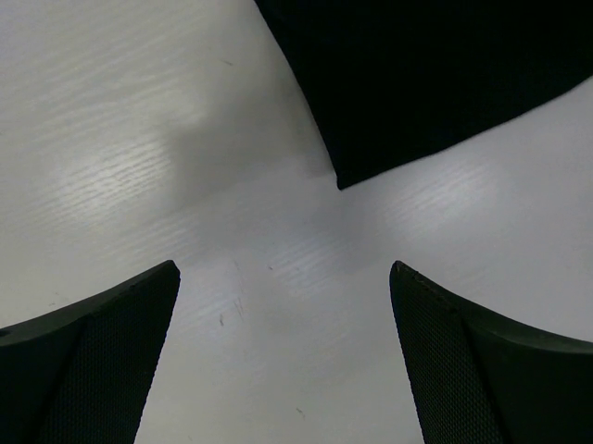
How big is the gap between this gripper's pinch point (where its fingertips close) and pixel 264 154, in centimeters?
9.1

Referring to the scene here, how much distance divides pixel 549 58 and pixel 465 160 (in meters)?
0.074

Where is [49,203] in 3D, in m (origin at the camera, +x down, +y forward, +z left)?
(-0.012, 0.206, 0.141)

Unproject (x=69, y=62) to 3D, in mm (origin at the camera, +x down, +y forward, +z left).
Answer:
(-85, 186, 118)

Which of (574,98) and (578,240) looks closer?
(574,98)

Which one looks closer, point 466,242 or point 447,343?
point 447,343

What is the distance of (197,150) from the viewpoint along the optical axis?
0.211 m

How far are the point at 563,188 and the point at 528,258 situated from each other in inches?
2.23

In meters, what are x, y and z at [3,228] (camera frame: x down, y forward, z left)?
(0.001, 0.205, 0.167)

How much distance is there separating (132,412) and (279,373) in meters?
0.173

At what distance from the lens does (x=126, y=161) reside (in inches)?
8.10

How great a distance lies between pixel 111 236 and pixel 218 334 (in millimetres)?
95

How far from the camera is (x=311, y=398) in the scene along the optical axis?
28.0 cm

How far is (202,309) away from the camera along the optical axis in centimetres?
24.2

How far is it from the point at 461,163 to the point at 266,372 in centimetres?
20.1

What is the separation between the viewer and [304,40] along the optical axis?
194 millimetres

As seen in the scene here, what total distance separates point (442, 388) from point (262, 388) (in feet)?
0.667

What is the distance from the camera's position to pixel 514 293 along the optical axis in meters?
0.283

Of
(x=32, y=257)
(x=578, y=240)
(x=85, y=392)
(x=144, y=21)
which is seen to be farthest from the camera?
(x=578, y=240)

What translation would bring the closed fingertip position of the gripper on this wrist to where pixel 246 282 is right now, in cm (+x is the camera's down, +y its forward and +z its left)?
(2.1, 9.2, 2.7)

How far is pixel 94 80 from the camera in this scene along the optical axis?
0.191m

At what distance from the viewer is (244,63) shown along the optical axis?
0.201 metres

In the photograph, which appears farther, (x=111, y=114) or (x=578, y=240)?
(x=578, y=240)

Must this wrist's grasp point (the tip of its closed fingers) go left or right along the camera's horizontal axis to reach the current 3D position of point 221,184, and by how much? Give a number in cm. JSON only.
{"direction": "left", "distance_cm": 3.9}

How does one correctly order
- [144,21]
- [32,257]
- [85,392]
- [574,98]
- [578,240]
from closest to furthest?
[85,392], [144,21], [32,257], [574,98], [578,240]

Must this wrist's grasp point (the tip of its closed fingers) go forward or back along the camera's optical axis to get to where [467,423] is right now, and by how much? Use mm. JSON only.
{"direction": "back", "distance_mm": 69}

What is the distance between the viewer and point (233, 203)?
0.224 m
